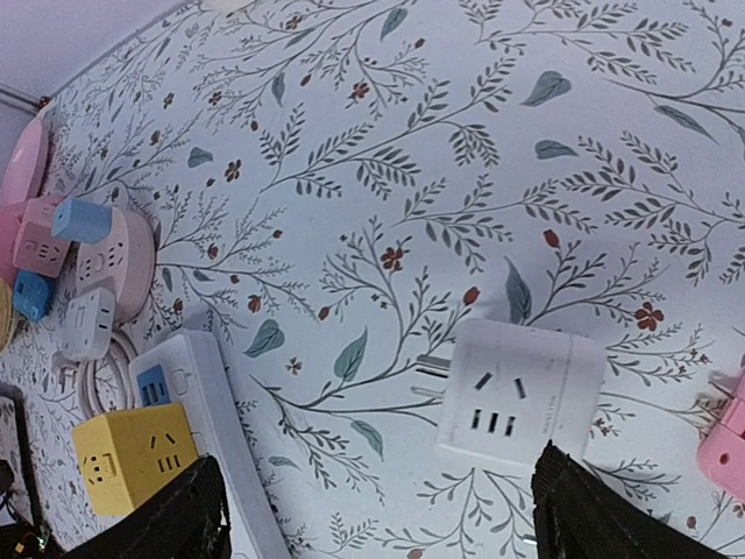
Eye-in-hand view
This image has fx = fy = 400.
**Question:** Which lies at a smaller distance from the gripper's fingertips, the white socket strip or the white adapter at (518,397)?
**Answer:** the white adapter

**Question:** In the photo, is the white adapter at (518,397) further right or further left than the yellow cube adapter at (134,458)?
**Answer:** right

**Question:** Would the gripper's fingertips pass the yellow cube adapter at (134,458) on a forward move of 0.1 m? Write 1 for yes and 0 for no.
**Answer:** 1

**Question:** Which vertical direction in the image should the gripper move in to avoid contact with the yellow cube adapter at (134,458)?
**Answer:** up

